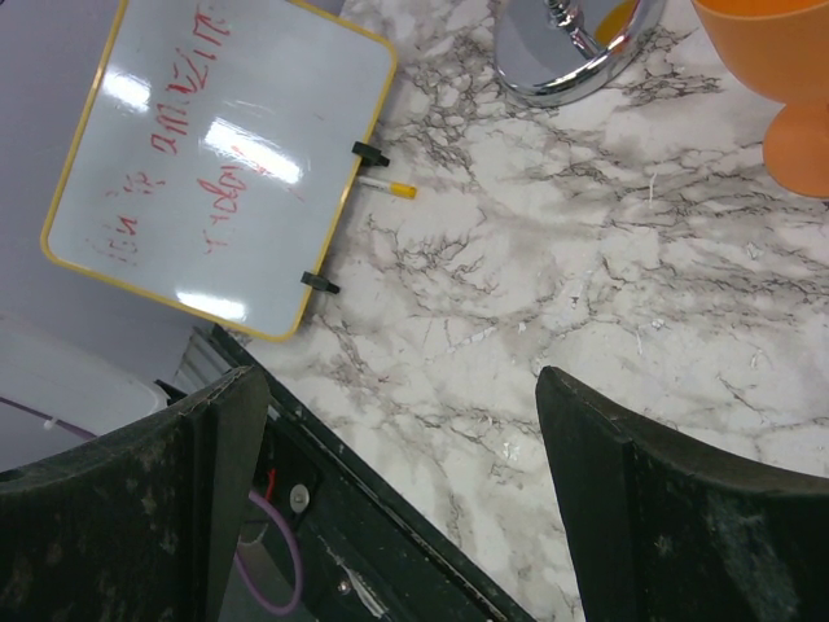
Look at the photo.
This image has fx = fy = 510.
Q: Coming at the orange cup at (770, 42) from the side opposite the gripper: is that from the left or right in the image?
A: Right.
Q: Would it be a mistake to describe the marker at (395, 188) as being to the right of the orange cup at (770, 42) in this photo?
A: Yes.
